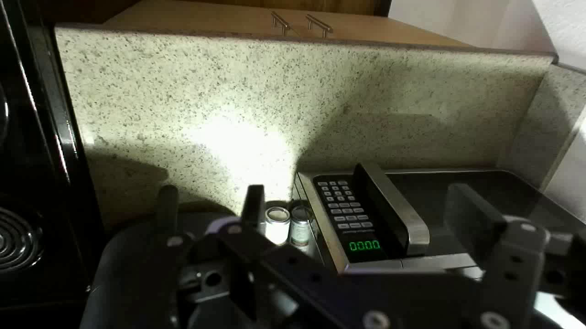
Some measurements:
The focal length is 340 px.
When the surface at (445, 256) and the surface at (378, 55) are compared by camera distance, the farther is the surface at (378, 55).
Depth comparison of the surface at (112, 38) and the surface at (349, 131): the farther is the surface at (349, 131).
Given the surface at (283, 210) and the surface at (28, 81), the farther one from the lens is the surface at (283, 210).
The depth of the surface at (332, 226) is 19.7 inches.
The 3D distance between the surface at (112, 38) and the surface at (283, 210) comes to 16.5 inches.
